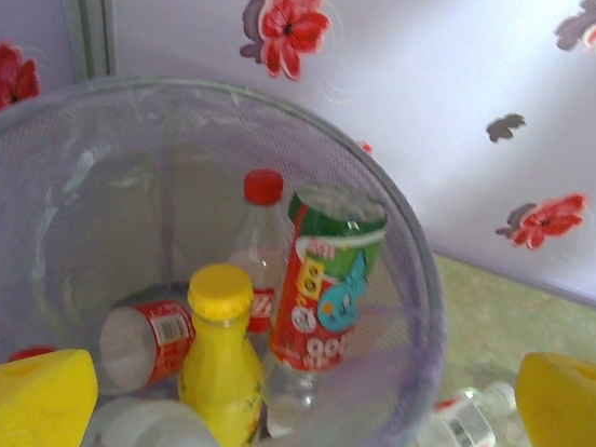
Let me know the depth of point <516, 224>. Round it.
58 cm
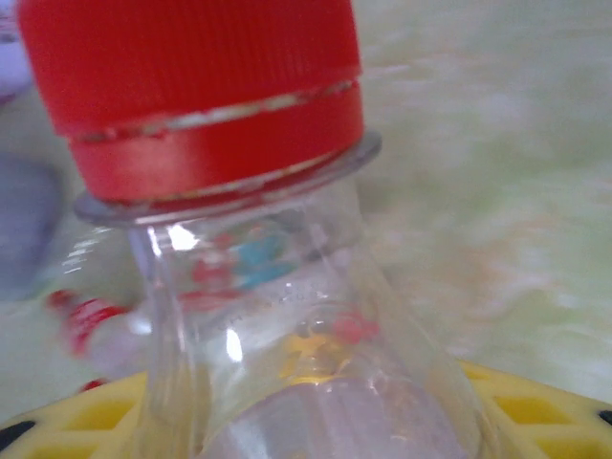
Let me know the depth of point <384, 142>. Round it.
31 cm
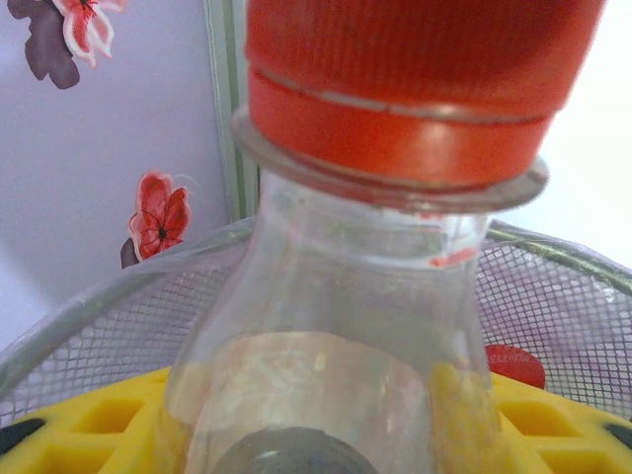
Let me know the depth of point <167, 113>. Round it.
29 cm
